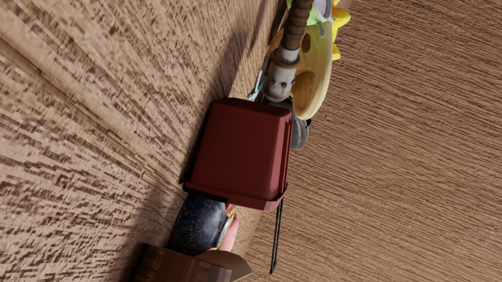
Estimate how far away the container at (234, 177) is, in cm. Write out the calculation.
Edges: (292, 121), (270, 271)
Actual size ≈ 19.1 cm
Apparent size = √((292 - 270)² + (271 - 121)²) = 152 px
Focal length ≈ 620 px
Depth = focal length × actual size / apparent size = 620 × 19.1 / 152 = 77.9 cm
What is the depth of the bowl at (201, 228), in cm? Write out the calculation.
Edges: (211, 198), (187, 255)
Actual size ≈ 8.6 cm
Apparent size = √((211 - 187)² + (255 - 198)²) = 62 px
Depth = focal length × actual size / apparent size = 620 × 8.6 / 62 = 86.0 cm
